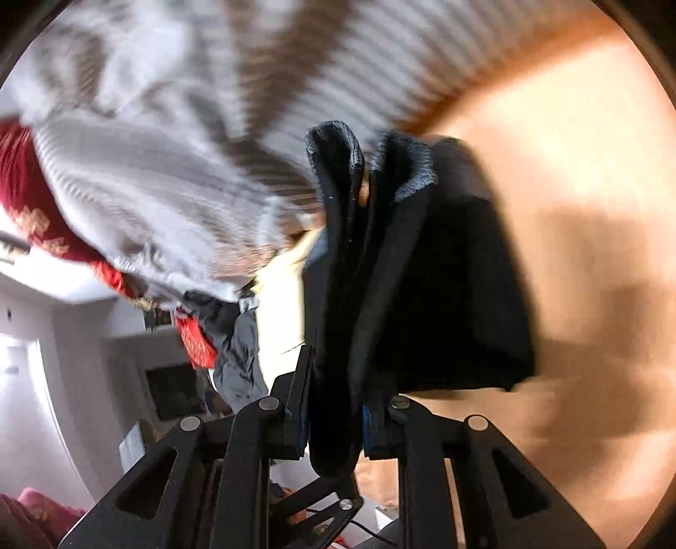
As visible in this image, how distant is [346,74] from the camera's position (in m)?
0.125

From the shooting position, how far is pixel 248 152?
21.1 cm

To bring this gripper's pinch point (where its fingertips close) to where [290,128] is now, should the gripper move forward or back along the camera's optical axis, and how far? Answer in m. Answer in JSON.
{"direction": "forward", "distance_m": 0.052}

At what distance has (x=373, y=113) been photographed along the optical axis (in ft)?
0.520

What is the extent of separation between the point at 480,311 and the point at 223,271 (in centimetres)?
53.1

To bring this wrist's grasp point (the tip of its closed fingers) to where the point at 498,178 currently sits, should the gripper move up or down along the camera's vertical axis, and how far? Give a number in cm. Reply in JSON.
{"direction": "up", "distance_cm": 10.4}

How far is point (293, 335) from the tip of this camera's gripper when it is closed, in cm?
32.2

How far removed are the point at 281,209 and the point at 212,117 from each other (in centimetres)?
14.4

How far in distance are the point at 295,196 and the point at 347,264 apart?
20.1 cm

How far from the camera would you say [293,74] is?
12.8 cm

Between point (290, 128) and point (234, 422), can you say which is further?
point (290, 128)

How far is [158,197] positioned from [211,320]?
658 mm

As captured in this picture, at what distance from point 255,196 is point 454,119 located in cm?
22.2

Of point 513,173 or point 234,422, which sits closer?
point 234,422

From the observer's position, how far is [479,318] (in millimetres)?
142

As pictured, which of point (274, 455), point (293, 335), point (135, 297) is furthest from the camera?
point (135, 297)

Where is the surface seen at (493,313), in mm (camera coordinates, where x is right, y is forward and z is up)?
(98, 137, -16)

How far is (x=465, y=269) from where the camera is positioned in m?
0.146

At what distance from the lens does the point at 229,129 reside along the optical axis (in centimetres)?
17.9

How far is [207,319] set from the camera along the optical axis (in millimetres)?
869

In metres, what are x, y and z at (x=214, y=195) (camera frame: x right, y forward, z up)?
(-0.148, 0.287, 0.115)

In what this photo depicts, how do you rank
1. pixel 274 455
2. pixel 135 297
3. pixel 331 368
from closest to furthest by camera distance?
1. pixel 274 455
2. pixel 331 368
3. pixel 135 297

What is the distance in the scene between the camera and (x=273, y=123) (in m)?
0.175

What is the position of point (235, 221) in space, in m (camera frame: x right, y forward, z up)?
(-0.139, 0.343, 0.093)

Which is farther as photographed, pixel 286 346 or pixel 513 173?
pixel 286 346

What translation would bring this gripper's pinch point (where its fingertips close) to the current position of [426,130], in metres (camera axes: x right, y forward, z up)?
(0.073, 0.041, 0.161)

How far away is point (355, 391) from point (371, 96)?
7.00 inches
